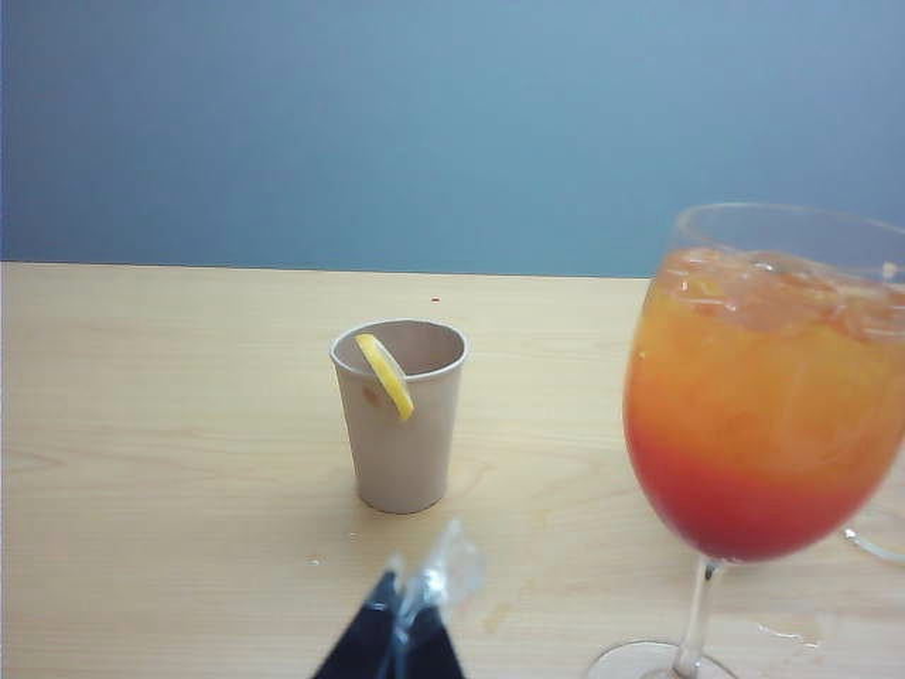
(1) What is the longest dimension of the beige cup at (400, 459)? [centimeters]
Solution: 11.0cm
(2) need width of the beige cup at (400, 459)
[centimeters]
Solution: 5.9cm
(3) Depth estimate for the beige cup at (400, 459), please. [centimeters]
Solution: 34.2cm
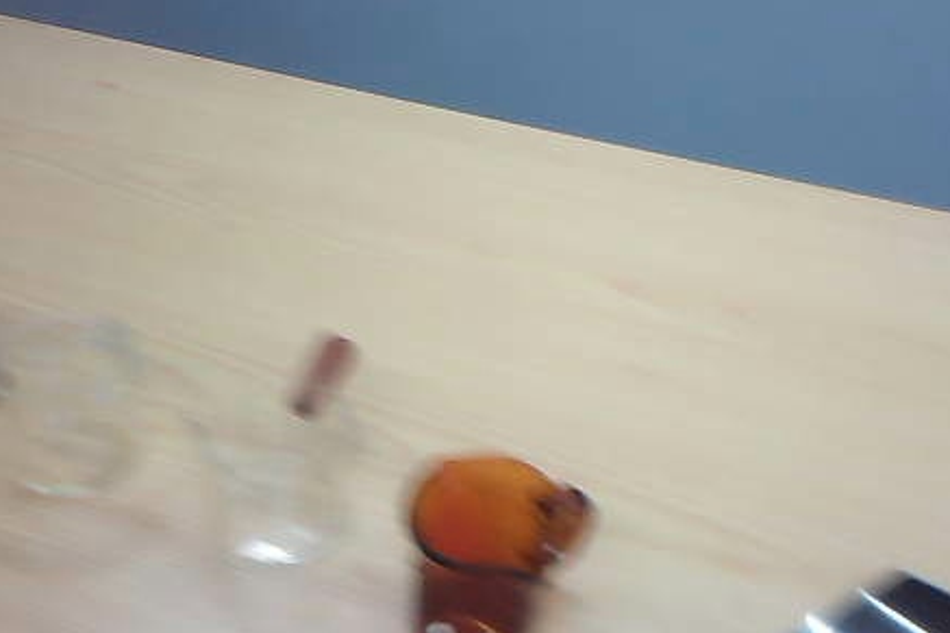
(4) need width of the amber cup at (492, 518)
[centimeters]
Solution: 5.3cm
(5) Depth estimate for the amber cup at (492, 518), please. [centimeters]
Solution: 38.6cm
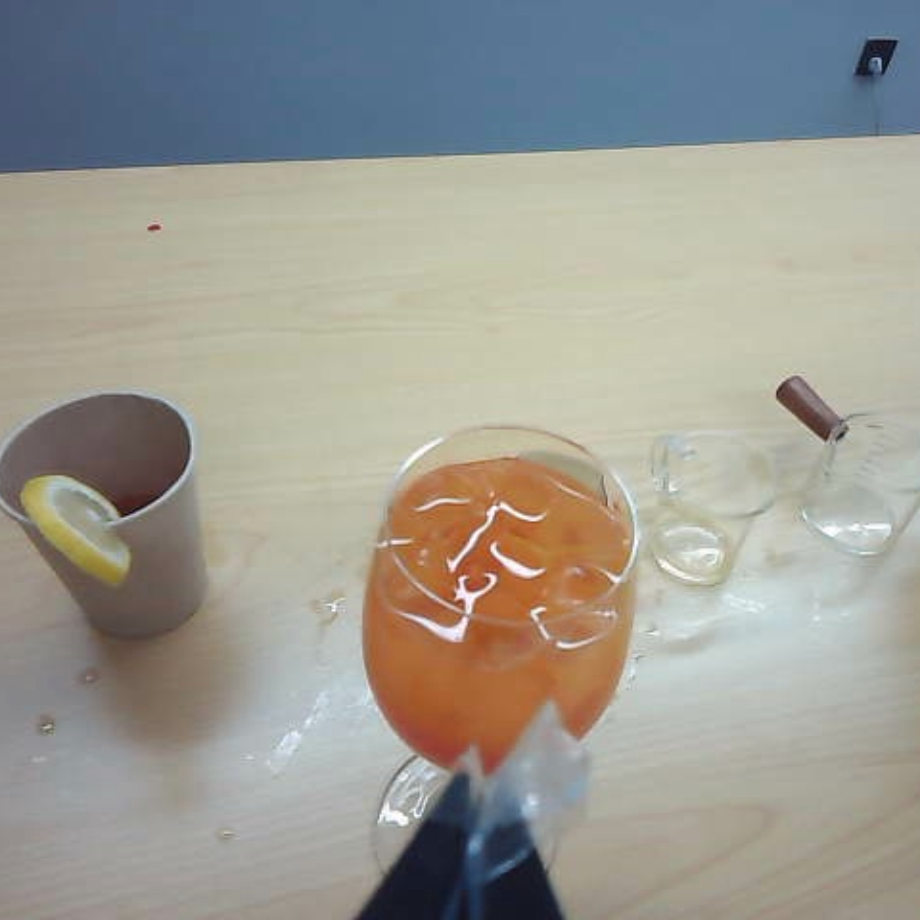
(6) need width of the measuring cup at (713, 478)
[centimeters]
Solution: 6.3cm
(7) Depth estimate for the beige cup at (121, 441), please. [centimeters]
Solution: 38.4cm
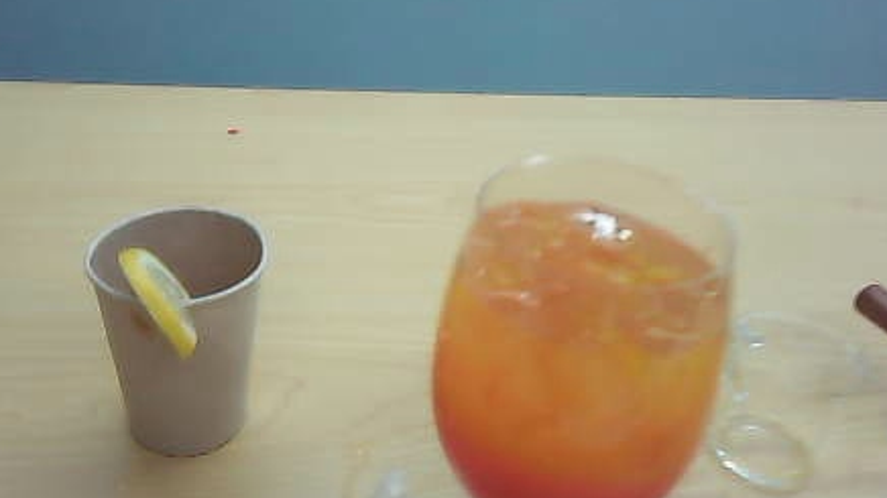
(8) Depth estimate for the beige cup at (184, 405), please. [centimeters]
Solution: 39.5cm
